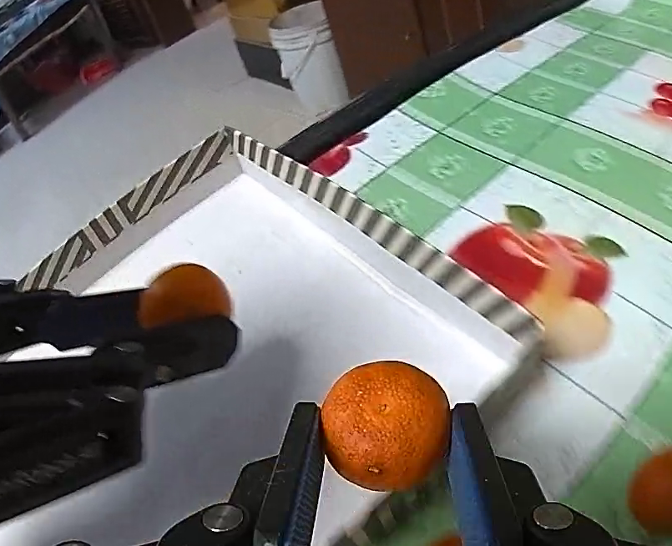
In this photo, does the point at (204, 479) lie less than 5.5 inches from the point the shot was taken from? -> No.
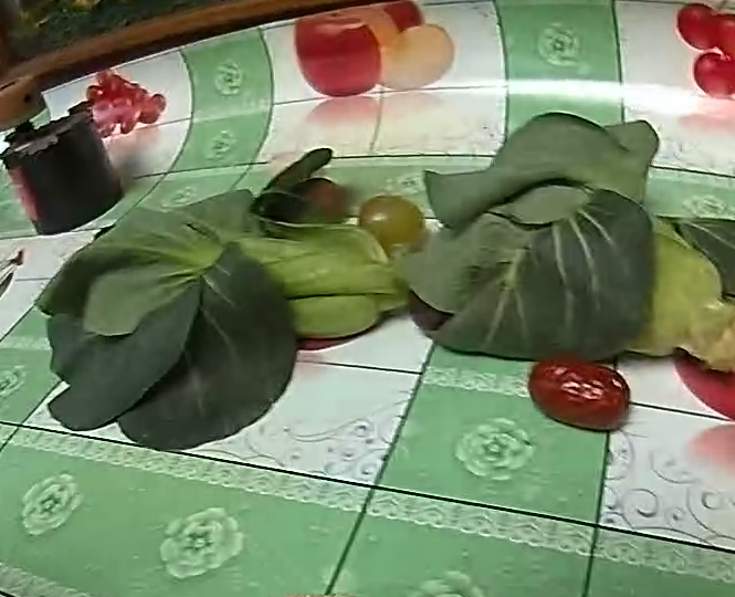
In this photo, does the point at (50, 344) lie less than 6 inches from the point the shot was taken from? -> No.
